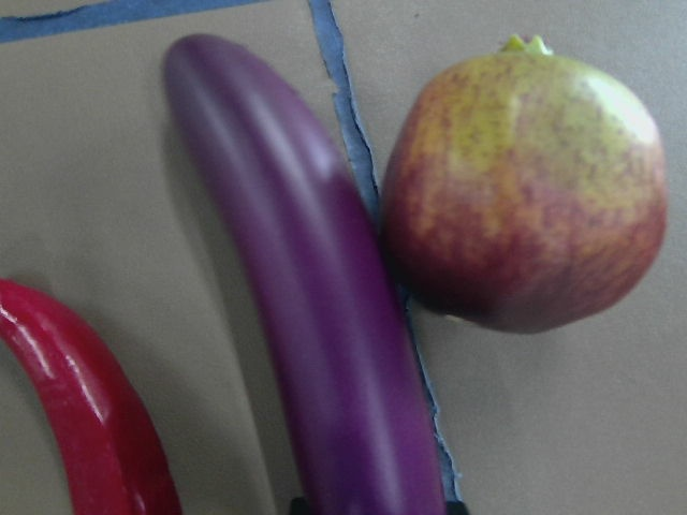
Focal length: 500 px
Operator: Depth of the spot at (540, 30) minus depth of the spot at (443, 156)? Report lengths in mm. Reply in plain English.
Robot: The extra depth of the spot at (540, 30) over the spot at (443, 156) is 81mm.
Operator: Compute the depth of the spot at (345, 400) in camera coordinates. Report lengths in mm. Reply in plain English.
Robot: The depth at the spot at (345, 400) is 128mm.
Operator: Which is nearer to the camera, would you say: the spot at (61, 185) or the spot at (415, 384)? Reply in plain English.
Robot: Of the spot at (61, 185) and the spot at (415, 384), the camera is closer to the spot at (415, 384).
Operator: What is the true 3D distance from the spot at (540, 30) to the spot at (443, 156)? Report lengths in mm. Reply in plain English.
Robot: Straight-line distance, the spot at (540, 30) to the spot at (443, 156): 119mm.
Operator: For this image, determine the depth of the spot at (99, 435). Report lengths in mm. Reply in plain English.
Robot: In this image, the depth of the spot at (99, 435) is roughly 134mm.
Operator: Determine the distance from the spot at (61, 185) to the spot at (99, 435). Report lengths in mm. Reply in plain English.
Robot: Taking depth into account, the spot at (61, 185) and the spot at (99, 435) are 85mm apart.
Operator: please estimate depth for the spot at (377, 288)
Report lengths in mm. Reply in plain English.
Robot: The depth at the spot at (377, 288) is 137mm.
